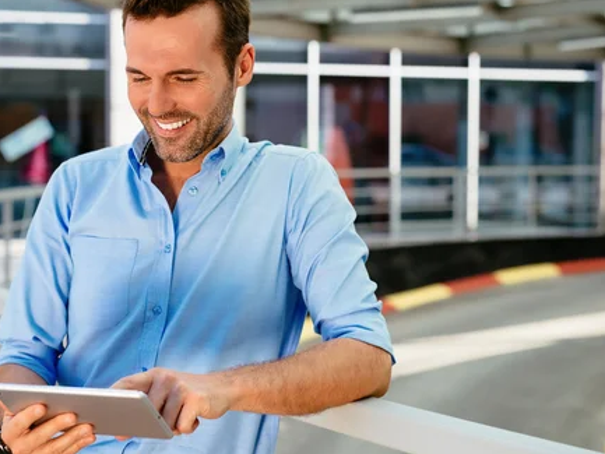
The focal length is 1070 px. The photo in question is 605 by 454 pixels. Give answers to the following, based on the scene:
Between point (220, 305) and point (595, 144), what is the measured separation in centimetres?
1344

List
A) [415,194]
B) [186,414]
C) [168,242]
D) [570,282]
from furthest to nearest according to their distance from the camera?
[415,194], [570,282], [168,242], [186,414]

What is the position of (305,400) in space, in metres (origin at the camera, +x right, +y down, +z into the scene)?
(0.00, 0.22, 1.33)

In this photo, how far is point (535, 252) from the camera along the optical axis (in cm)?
1204

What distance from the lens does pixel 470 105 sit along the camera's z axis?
1385cm

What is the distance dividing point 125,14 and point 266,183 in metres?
0.32

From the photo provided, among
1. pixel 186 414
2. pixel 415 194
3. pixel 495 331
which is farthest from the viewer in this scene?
pixel 415 194

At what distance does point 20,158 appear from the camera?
12.6 metres

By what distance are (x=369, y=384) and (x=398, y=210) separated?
35.5 feet

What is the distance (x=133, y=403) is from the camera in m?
1.16

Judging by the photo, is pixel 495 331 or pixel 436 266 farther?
pixel 436 266

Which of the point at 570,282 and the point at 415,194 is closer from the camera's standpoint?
the point at 570,282

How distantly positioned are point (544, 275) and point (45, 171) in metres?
5.91

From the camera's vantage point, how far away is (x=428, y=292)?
1060cm

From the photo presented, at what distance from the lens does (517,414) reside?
6076mm

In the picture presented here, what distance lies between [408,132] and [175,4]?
40.6ft

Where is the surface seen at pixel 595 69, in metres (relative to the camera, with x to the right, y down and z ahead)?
(3.90, -2.10, 14.28)

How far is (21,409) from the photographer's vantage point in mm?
1264

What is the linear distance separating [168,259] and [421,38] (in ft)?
34.3

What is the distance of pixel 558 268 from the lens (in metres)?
11.9

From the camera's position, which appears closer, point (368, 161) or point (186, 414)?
point (186, 414)

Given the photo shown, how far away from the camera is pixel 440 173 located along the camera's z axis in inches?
435

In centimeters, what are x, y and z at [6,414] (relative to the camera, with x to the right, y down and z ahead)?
(-39, 24, 138)
